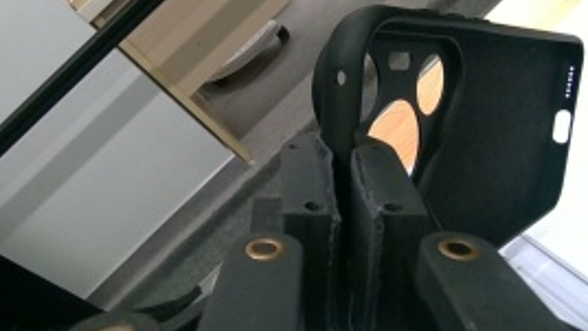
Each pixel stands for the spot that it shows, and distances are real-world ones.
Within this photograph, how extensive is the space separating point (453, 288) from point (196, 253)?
152.6 cm

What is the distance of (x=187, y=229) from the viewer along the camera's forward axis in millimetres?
1614

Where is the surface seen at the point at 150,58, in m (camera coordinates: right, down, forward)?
(-0.407, -0.305, 1.325)

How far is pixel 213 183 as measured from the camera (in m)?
1.58

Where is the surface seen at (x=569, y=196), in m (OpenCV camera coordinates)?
(0.200, 0.022, 0.348)

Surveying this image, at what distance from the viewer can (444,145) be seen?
14.6cm

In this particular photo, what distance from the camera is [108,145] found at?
135.2cm

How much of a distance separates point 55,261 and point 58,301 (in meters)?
0.24

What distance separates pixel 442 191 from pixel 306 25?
1888mm

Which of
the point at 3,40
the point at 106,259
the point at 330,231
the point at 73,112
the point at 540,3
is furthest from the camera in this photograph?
the point at 106,259

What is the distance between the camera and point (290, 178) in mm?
92

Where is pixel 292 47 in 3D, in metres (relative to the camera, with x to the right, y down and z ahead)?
(-0.006, -0.481, 1.908)

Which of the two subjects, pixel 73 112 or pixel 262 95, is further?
pixel 262 95

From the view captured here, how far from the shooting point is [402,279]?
0.08 metres

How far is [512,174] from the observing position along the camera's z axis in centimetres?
16.6

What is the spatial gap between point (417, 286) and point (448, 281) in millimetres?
11

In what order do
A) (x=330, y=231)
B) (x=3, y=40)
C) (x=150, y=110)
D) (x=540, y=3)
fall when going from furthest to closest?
1. (x=150, y=110)
2. (x=3, y=40)
3. (x=540, y=3)
4. (x=330, y=231)

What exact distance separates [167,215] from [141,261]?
190 mm

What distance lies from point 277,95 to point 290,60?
18.0 cm

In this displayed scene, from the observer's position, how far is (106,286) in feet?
5.20

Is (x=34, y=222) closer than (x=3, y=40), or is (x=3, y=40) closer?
(x=3, y=40)

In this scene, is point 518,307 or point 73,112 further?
point 73,112

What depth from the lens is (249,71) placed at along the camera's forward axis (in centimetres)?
199.0
